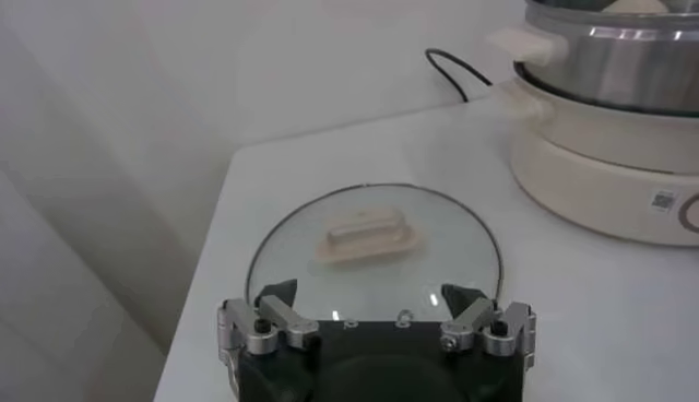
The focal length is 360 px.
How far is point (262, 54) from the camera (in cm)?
59.8
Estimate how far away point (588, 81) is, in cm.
32.0
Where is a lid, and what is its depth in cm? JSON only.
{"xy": [382, 241], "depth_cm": 38.1}
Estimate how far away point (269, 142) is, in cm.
68.3
